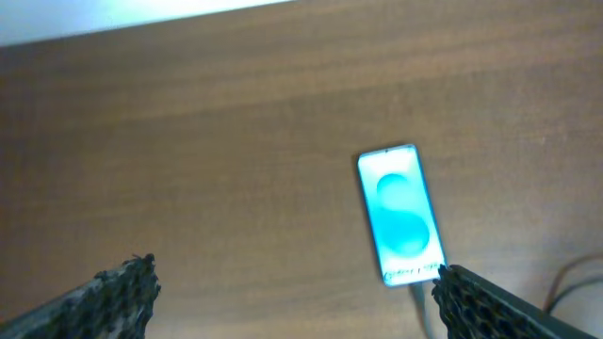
**Question:** real length of the phone located at column 409, row 249? Give it in cm. Reply in plain English.
**Answer:** Maybe 16.0 centimeters.

**Question:** Before I do anything, I need to know how wide the phone located at column 409, row 249 is. Give it in cm. Reply in plain English.
**Answer:** I'd put it at 7.5 centimeters.

**Question:** Camera distance of the phone located at column 409, row 249? Give it in cm. Reply in plain English.
**Answer:** Maybe 35.8 centimeters.

